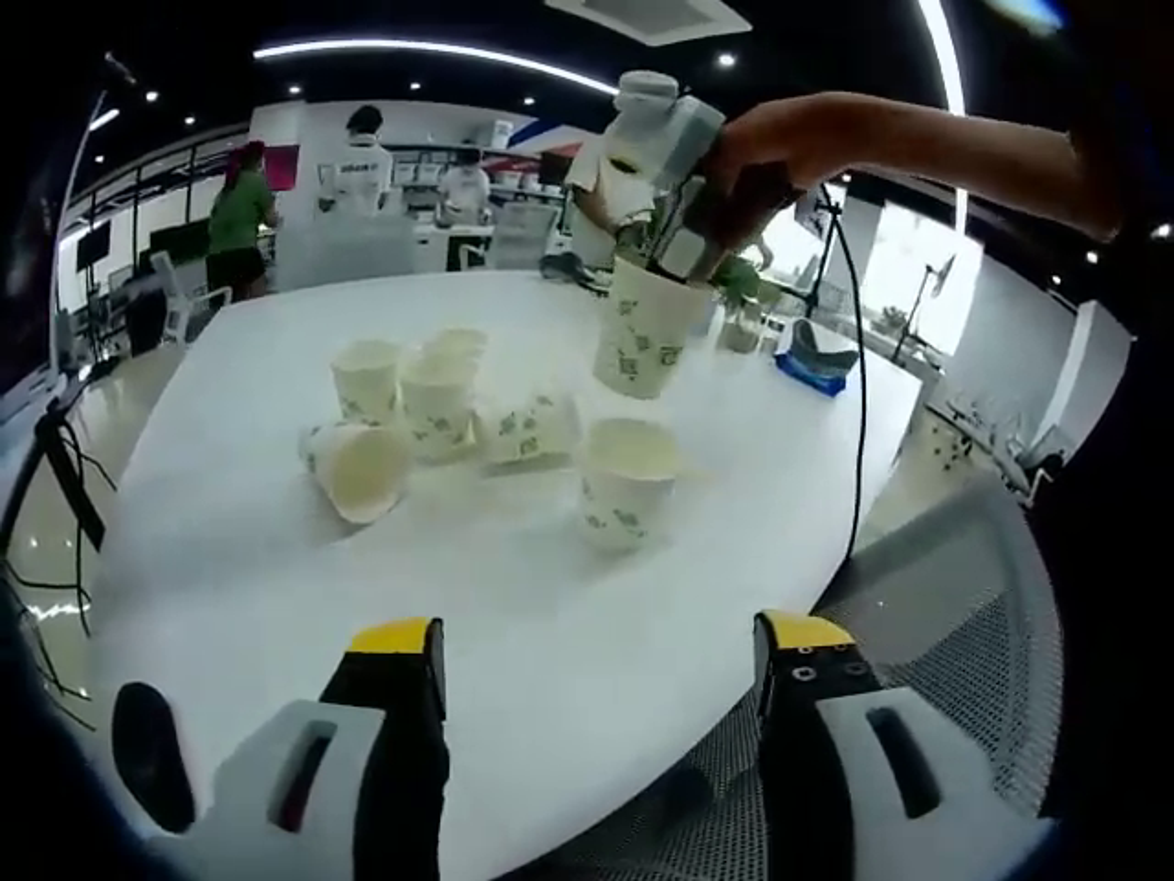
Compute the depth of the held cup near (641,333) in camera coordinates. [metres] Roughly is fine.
Approximately 0.25 m.
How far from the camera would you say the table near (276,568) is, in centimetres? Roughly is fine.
Approximately 19 cm.
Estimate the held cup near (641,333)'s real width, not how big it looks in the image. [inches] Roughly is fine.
2 in
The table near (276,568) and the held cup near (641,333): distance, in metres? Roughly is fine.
Estimated: 0.31 m.
